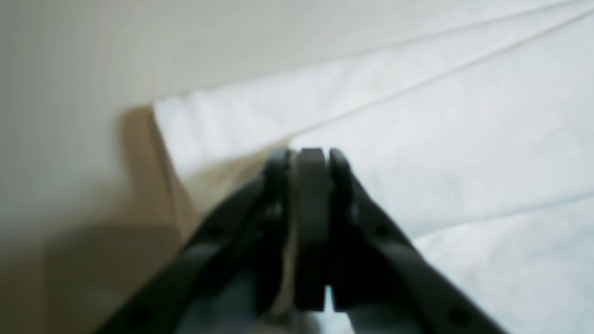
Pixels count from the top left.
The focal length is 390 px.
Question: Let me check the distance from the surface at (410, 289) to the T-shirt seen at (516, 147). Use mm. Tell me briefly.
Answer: approx 117 mm

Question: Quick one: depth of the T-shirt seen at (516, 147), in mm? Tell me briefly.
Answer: Estimated at 157 mm.

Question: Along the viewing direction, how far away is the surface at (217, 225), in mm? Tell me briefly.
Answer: The depth is 90 mm.

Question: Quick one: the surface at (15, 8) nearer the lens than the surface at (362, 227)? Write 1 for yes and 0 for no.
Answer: 0

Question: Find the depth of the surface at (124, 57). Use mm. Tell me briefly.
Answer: 149 mm or so.

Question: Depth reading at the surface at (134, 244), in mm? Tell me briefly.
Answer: Somewhere near 159 mm.

